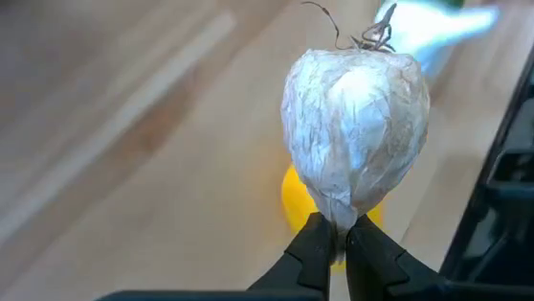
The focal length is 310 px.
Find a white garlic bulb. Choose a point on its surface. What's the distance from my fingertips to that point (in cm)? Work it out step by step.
Where the fingertips would meet: pixel (337, 229), depth: about 11.0 cm
White garlic bulb: pixel (356, 97), depth: about 8.0 cm
Ahead = object depth - fingertip depth = 8.0 - 11.0 = -3.0 cm
Right of the fingertips: about 0.2 cm
Down from the fingertips: about -3.9 cm
Total distance = sqrt(ahead^2 + right^2 + down^2) = sqrt((-3.0)^2 + 0.2^2 + (-3.9)^2) = 4.9 cm
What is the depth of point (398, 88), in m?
0.08
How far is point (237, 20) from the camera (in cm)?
17.5
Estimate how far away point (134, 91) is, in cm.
14.5
